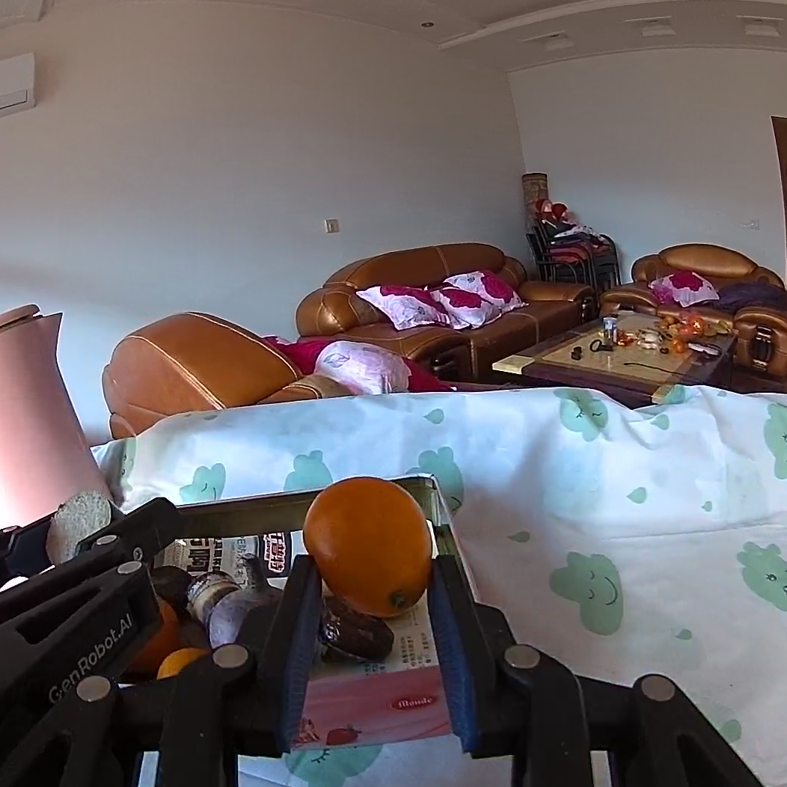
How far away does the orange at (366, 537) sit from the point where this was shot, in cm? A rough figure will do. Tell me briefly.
The orange at (366, 537) lies at roughly 11 cm from the camera.
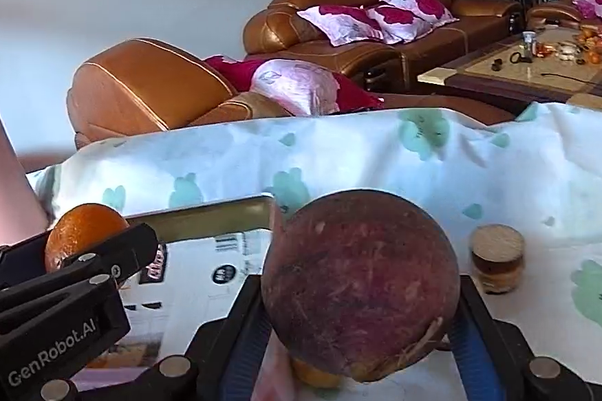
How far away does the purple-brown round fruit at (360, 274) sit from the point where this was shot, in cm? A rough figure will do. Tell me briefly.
The purple-brown round fruit at (360, 274) lies at roughly 9 cm from the camera.
